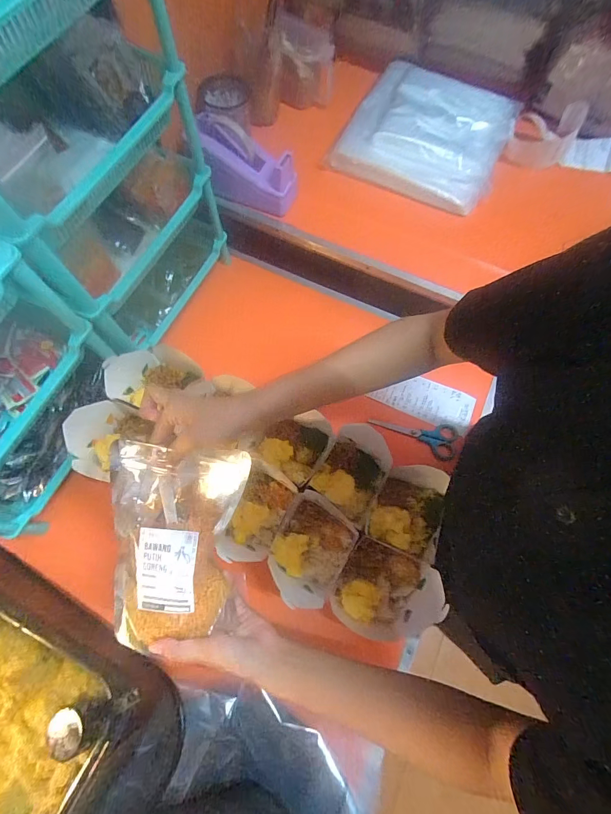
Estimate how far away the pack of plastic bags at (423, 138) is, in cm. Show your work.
Edges: (348, 121), (492, 175)
Actual span ≈ 30.6 cm
Span in the image = √((492 − 348)² + (175 − 121)²) = 154 px
Focal length ≈ 360 px
Depth = focal length × actual span / span in the image = 360 × 30.6 / 154 = 71.5 cm
